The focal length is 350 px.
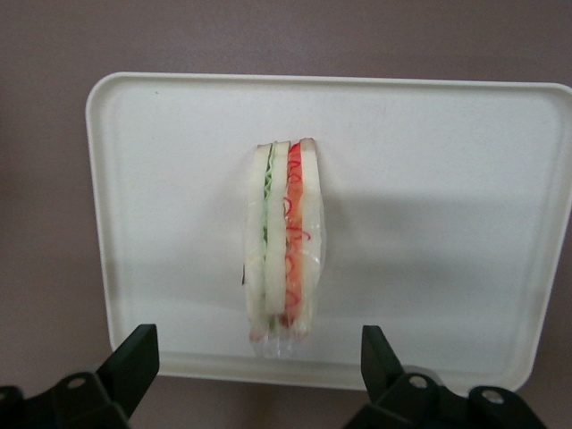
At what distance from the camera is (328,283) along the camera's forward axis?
0.301 m

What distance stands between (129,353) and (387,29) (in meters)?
0.259

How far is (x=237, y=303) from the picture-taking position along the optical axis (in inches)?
12.29

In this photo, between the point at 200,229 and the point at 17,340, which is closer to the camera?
the point at 200,229

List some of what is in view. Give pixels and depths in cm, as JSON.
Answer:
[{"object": "cream tray", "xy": [429, 179], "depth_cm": 27.4}, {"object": "sandwich", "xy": [283, 241], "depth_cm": 21.0}]

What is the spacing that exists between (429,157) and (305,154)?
0.322 ft

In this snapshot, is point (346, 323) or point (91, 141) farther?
point (346, 323)

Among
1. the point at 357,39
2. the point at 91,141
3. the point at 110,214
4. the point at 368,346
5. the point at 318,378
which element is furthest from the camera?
the point at 318,378

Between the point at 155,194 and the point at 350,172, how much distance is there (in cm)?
16.3

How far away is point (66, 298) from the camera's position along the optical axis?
32.5 cm

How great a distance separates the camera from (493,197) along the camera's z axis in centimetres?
27.3

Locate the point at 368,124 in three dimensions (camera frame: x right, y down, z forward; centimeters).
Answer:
(6.2, -7.3, 26.7)

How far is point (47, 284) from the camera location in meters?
0.323

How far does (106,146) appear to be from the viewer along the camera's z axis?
0.285 metres

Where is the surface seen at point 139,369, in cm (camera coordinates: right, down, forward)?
(-5.6, 5.7, 13.0)

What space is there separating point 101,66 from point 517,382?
44.3 cm

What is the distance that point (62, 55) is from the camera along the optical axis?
27.2 cm

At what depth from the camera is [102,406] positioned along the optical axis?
89 millimetres
